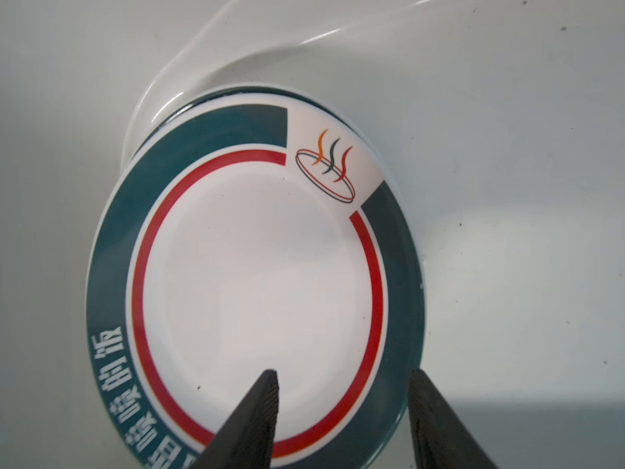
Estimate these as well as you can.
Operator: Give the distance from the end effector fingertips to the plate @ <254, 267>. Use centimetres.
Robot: 8.6 centimetres
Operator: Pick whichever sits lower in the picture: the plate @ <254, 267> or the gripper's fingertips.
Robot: the gripper's fingertips
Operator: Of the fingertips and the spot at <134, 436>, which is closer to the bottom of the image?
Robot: the spot at <134, 436>
